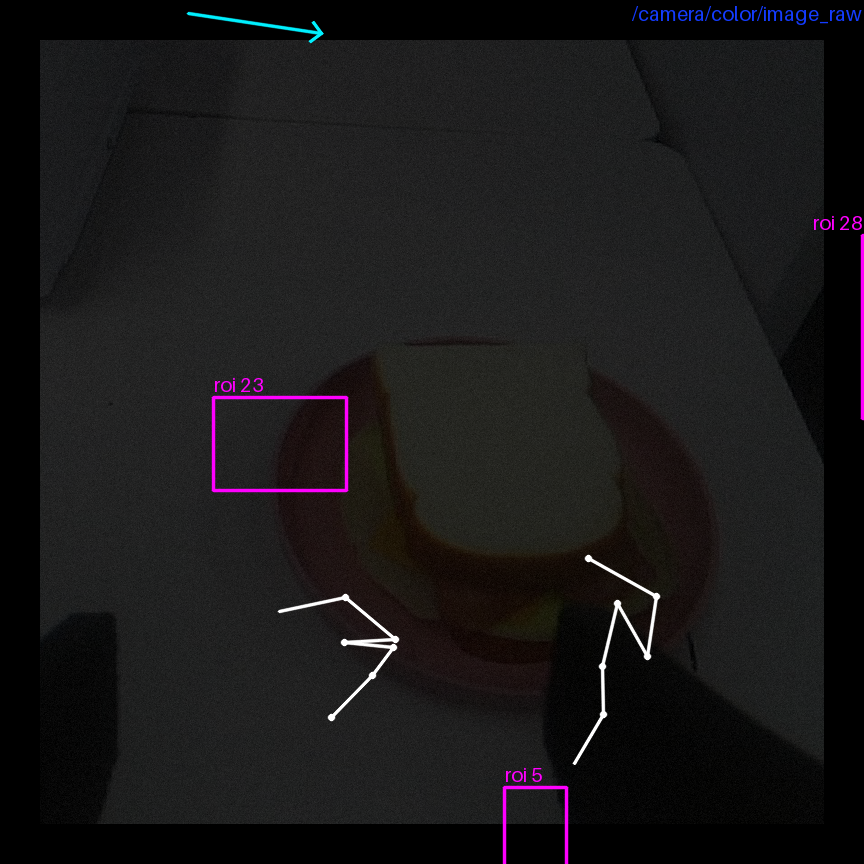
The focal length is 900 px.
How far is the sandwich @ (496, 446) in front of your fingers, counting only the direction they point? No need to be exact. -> ~266 mm
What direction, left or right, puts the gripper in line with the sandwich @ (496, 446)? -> Right
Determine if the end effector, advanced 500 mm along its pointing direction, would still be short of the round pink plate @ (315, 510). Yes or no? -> No
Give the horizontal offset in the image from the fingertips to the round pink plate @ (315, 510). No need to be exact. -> 2 mm left
